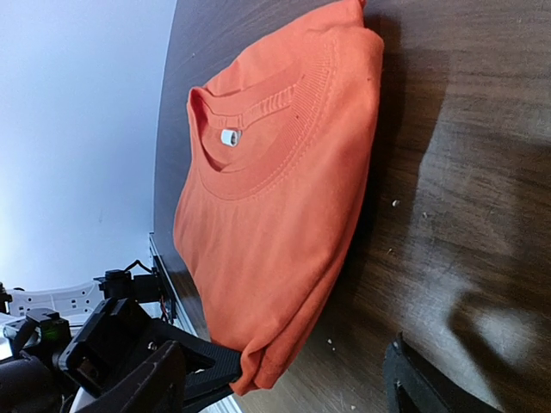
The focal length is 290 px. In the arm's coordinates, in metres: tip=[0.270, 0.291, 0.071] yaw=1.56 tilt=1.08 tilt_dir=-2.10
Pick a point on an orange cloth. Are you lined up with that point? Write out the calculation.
Orange cloth: at (269, 211)
Going straight down, the gripper lands at: (388, 323)
Offset right in the picture ≈ -0.049 m
Offset up in the picture ≈ 0.053 m
Picture right, in the arm's axes = (cos(yaw), sin(yaw)) = (cos(1.56), sin(1.56)) = (0.011, 1.000)
Picture up, in the arm's axes = (-sin(yaw), cos(yaw)) = (-1.000, 0.011)
Move = offset right × picture right + offset up × picture up = -0.049 × (0.011, 1.000) + 0.053 × (-1.000, 0.011) = (-0.054, -0.048) m
New position = tip + move = (0.270, 0.291) + (-0.054, -0.048) = (0.216, 0.243) m
Distance to move = √((-0.054)² + (-0.048)²) = 0.072 m
Lined up (within 0.02 m)? 0.072 ≥ 0.02, so no
